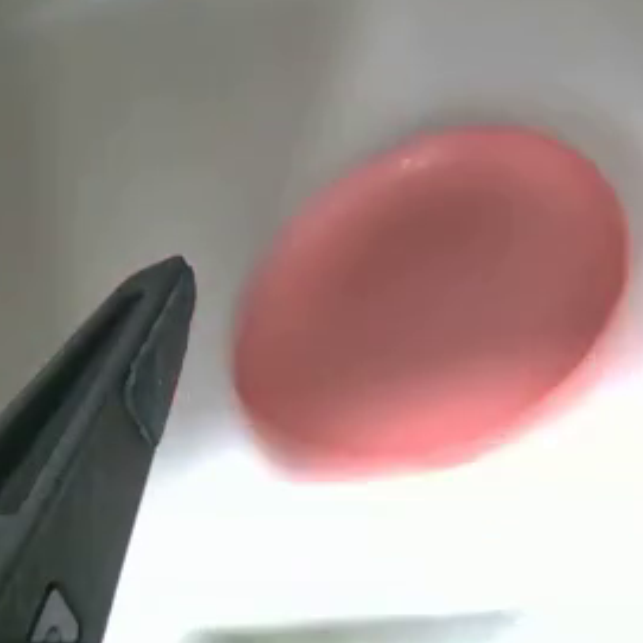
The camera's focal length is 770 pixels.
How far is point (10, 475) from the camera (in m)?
0.082
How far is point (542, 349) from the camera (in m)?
0.264
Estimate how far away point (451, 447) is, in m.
0.260
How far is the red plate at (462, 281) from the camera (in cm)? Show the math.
Physical size ≈ 16.3 cm
Endpoints: (252, 422), (607, 185)
Apparent size = √((607 − 252)² + (422 − 185)²) = 427 px
Depth = focal length × physical size / apparent size = 770 × 16.3 / 427 = 29.4 cm
